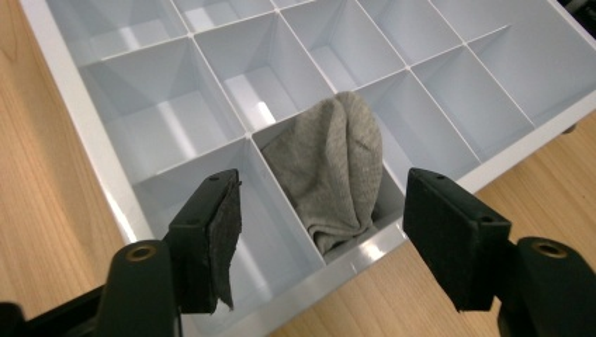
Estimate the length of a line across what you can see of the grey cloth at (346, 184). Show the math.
Real size ≈ 7.2 cm
Edges: (303, 111), (371, 225)
Size in pixels = √((371 − 303)² + (225 − 111)²) = 133 px
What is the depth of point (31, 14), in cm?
13.4
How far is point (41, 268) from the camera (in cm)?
16.9
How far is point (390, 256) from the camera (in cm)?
21.1
